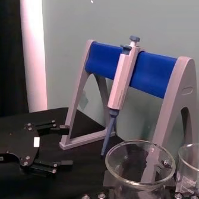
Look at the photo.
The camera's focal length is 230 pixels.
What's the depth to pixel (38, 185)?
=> 47.6cm.
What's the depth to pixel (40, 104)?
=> 115.5cm.
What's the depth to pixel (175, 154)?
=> 51.1cm.
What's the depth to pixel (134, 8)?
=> 55.9cm.
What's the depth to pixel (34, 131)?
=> 40.4cm.
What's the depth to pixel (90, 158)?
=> 57.4cm.
